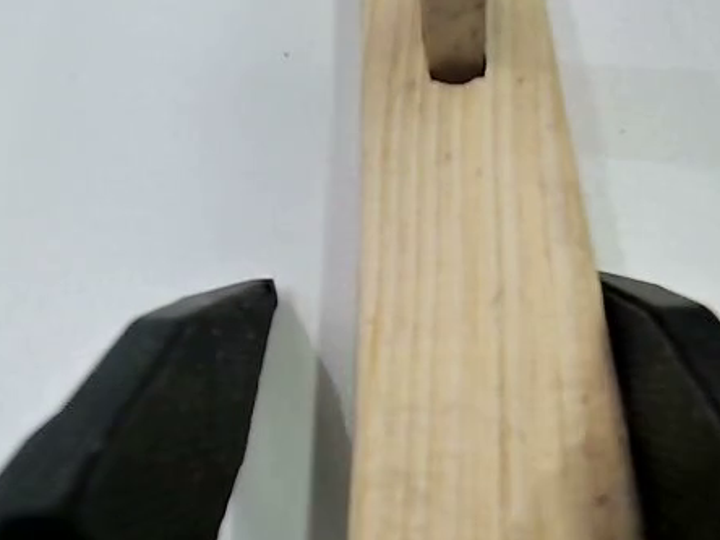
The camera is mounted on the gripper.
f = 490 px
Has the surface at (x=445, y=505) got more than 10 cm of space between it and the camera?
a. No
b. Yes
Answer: a. No
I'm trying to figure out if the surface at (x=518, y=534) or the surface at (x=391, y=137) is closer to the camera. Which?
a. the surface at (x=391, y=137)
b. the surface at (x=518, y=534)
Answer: b. the surface at (x=518, y=534)
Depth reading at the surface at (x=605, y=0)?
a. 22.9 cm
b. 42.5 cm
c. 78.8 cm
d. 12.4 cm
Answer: d. 12.4 cm
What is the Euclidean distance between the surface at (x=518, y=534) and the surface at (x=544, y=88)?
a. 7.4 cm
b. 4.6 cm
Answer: a. 7.4 cm
